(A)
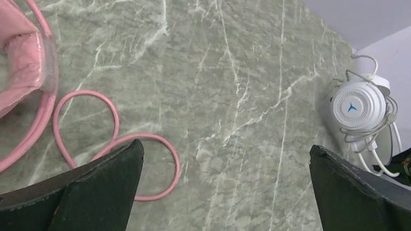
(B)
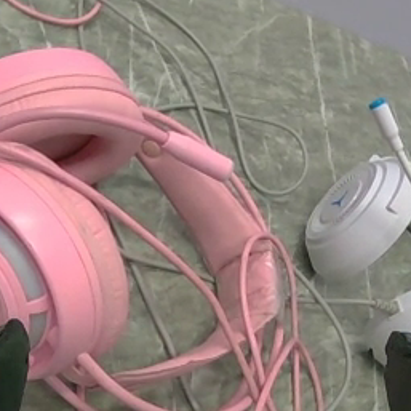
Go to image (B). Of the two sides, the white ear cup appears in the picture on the right.
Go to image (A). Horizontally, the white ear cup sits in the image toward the right.
